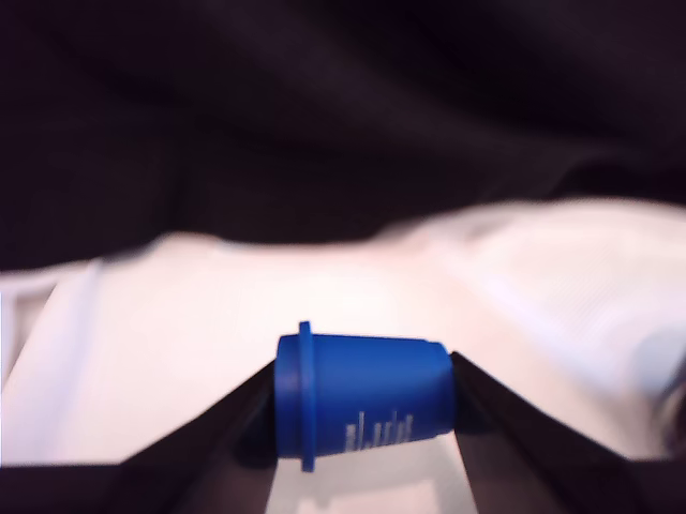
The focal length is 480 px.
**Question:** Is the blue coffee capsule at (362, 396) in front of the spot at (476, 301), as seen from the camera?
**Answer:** yes

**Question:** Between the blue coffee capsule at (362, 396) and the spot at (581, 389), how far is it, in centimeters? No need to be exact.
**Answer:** 11

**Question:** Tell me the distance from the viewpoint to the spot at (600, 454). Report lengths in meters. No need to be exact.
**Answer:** 0.08

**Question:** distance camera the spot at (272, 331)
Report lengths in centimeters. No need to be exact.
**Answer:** 20

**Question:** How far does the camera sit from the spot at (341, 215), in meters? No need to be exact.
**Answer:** 0.25

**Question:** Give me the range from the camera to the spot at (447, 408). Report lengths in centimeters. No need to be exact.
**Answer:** 11

